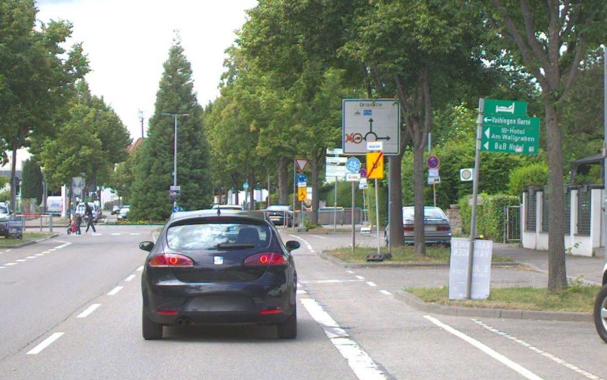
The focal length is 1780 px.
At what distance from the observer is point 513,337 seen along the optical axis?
804 inches

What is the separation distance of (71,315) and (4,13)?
44074 millimetres

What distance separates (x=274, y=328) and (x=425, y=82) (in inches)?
1000

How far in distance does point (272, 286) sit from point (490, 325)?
4.46 meters

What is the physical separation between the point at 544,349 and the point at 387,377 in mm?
3426

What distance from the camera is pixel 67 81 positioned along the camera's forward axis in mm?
69627

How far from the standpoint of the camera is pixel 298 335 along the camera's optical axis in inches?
756

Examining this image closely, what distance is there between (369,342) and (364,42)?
2363cm

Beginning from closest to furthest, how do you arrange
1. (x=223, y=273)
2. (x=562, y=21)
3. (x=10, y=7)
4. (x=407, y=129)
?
(x=223, y=273), (x=562, y=21), (x=407, y=129), (x=10, y=7)

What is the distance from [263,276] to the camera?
61.8 ft

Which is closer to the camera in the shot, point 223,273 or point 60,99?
point 223,273

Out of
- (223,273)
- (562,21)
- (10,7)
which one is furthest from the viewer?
(10,7)

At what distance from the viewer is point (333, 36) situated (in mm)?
43311

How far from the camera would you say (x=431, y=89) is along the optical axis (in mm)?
46190

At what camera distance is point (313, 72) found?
170ft

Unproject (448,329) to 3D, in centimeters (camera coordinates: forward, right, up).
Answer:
(2137, 174, -167)

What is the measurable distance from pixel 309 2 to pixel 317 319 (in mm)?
20337

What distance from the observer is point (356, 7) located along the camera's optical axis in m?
42.9

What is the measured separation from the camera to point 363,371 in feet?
53.2

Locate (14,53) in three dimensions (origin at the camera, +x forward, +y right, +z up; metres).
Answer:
(67.08, -10.89, 5.11)

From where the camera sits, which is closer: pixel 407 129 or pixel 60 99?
pixel 407 129

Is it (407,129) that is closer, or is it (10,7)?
(407,129)

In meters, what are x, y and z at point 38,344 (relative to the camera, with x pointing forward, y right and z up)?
(19.49, -2.92, -1.68)
